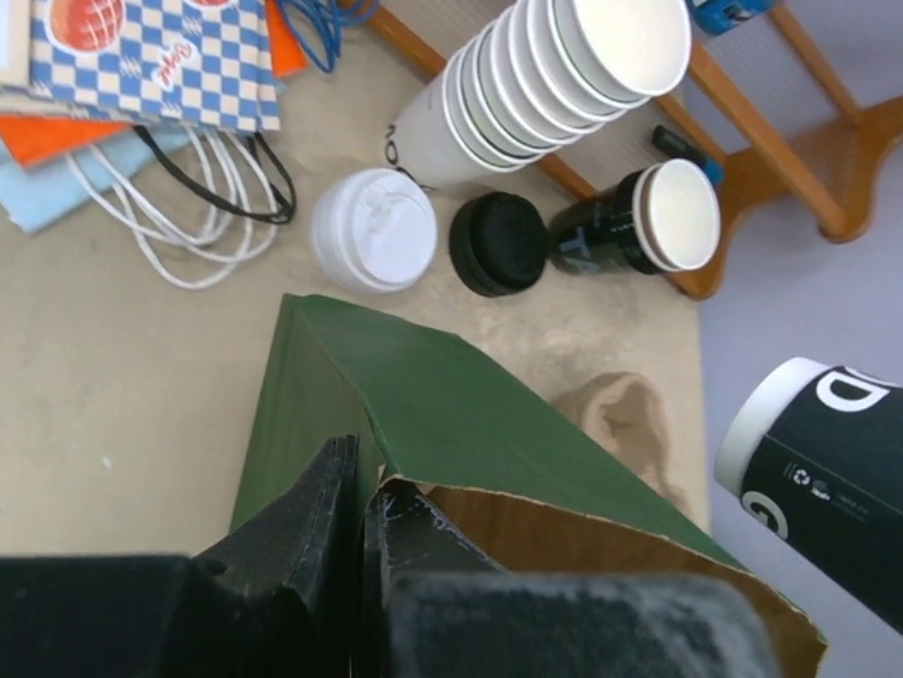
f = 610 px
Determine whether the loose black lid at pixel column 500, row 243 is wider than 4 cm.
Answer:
Yes
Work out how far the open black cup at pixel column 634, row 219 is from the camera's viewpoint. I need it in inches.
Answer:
18.6
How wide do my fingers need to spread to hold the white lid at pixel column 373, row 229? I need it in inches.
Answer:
3.7
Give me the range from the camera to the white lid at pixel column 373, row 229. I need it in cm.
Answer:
43.1
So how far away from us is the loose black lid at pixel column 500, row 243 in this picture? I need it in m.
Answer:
0.501
